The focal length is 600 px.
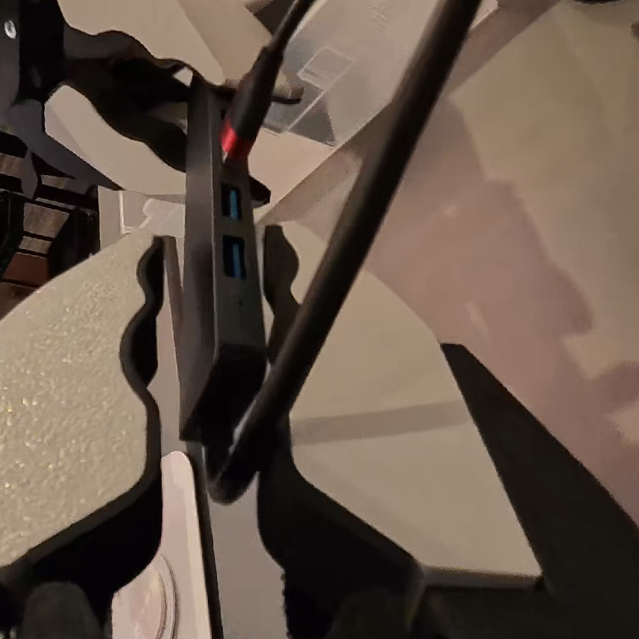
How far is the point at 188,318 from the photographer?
0.391 feet

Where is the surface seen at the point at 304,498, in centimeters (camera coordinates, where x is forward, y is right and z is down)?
(7.3, -0.3, 2.1)

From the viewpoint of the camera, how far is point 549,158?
1.033 feet

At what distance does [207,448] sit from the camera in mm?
105

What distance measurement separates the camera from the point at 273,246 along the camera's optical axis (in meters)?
0.120

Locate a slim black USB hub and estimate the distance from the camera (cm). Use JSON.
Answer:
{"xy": [224, 302], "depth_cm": 10.5}

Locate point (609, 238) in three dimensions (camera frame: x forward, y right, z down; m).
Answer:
(0.290, 0.124, -0.038)

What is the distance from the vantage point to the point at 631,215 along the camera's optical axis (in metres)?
0.285

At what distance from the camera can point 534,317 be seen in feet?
1.017

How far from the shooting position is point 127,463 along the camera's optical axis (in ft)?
0.237

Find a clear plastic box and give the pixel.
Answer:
(344, 38)

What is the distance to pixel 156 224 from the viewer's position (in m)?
0.498
